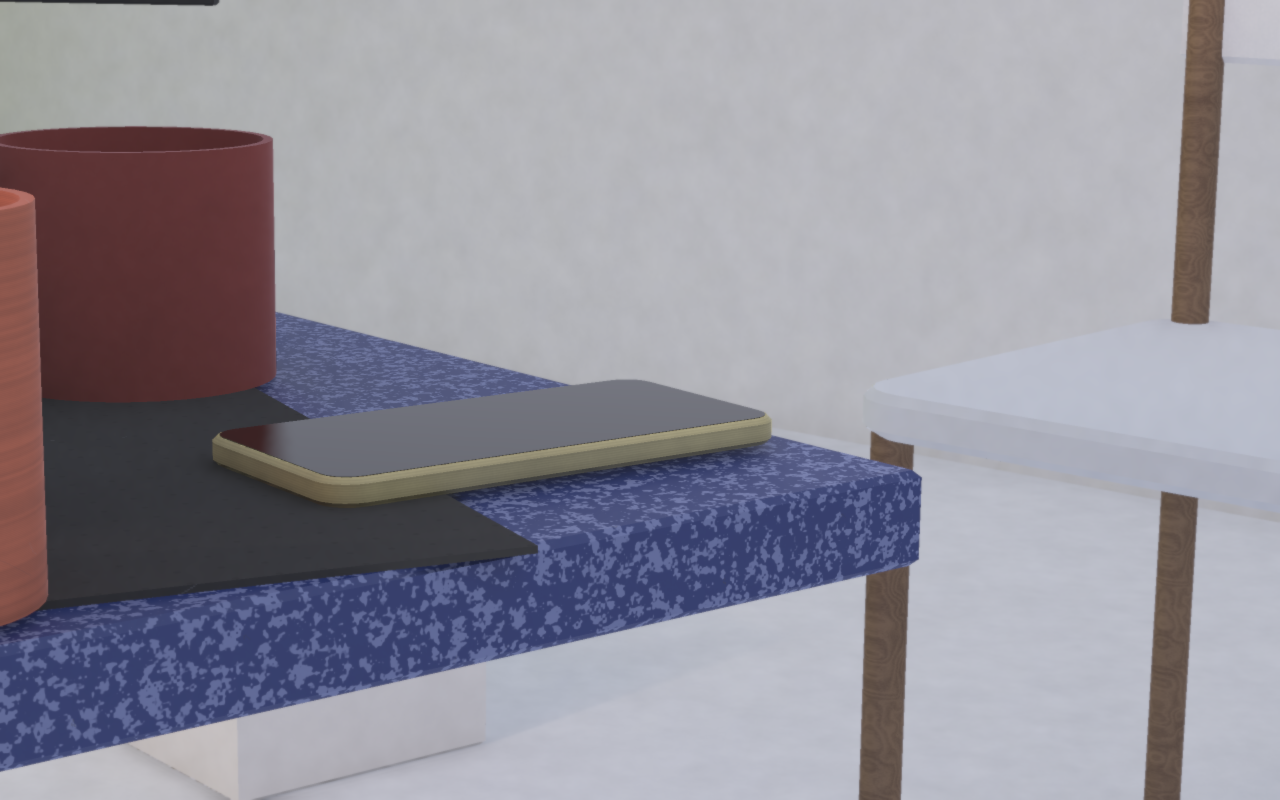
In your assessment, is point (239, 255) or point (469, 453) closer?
point (469, 453)

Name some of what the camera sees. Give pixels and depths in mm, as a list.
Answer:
- mug [150,259]: 764 mm

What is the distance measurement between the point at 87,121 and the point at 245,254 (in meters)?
4.051

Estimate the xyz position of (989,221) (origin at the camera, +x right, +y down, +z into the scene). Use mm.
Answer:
(477, -244, 3392)

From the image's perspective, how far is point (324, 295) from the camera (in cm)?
432.1

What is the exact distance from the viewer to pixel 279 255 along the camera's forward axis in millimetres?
4386

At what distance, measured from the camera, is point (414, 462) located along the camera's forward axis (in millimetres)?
657

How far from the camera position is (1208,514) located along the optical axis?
320.2 cm

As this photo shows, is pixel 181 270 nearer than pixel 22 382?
No

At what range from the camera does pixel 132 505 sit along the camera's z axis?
0.641 meters

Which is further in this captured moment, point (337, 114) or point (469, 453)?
point (337, 114)

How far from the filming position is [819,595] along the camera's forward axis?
9.189 feet

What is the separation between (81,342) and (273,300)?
6.9cm

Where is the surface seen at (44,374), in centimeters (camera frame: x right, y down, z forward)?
(-18.5, -0.8, 77.4)

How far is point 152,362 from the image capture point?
770mm

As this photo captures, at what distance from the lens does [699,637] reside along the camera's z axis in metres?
2.634

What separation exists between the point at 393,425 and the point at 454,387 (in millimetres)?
110

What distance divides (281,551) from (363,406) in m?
0.185
